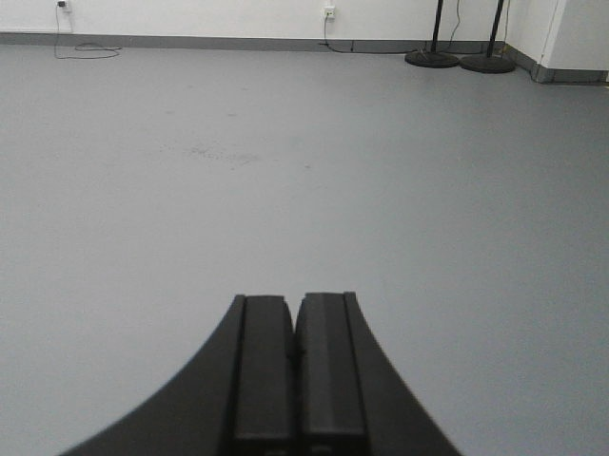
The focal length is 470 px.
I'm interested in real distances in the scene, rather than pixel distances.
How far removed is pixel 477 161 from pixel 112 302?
1.609 m

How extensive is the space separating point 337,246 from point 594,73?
8.306 ft

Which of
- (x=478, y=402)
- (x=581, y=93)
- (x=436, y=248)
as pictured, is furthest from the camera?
(x=581, y=93)

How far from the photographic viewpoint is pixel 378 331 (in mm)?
1205

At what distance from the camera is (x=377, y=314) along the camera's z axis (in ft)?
4.261

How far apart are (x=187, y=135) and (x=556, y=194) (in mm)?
1644

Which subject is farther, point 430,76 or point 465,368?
point 430,76

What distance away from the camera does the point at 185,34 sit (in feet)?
12.117

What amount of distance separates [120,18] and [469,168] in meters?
2.939

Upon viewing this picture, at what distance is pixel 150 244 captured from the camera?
61.27 inches

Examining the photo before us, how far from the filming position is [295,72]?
321.8cm

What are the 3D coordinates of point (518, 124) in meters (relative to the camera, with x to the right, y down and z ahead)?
(1.158, -0.427, 2.475)

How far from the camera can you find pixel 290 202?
1792 millimetres

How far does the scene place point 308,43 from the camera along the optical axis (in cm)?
368.9

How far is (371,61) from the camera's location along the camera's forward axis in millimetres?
3473

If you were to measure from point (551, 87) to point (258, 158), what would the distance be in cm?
205.9

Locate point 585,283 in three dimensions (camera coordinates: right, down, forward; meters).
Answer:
(0.865, 0.231, 1.420)

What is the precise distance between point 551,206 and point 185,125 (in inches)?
67.28

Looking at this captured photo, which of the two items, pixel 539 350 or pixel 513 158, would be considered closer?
pixel 539 350

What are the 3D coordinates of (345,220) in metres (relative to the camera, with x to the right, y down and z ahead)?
(0.181, 0.051, 1.692)

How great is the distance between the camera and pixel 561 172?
202.9 cm

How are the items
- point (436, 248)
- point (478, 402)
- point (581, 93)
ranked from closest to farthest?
point (478, 402) → point (436, 248) → point (581, 93)

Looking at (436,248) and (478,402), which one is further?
(436,248)
